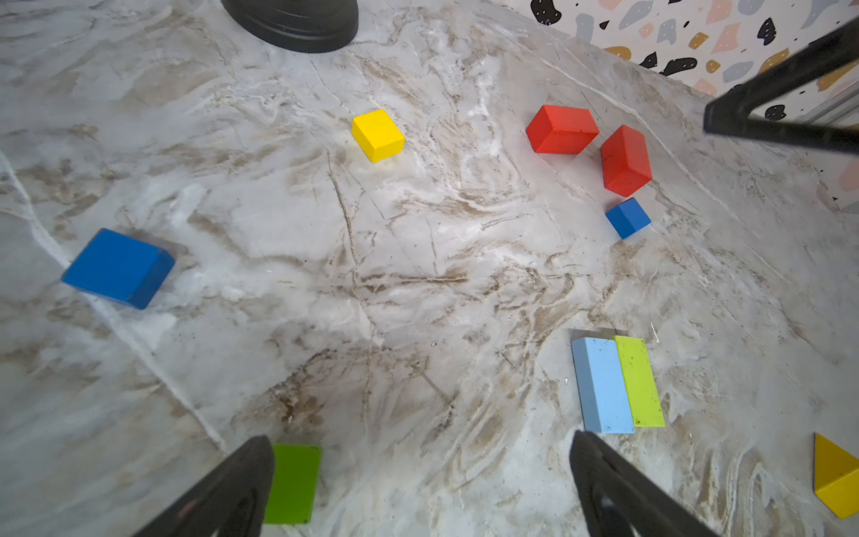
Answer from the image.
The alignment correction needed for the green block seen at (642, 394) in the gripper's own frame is 16.1 cm right and 7.9 cm down.
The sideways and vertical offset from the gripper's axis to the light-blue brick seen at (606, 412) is 12.6 cm right and 7.9 cm down.
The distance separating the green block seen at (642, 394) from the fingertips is 20.5 cm.
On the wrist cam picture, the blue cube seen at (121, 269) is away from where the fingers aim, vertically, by 2.5 cm up.
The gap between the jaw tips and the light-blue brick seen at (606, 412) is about 17.0 cm.
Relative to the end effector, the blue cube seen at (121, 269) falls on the left.
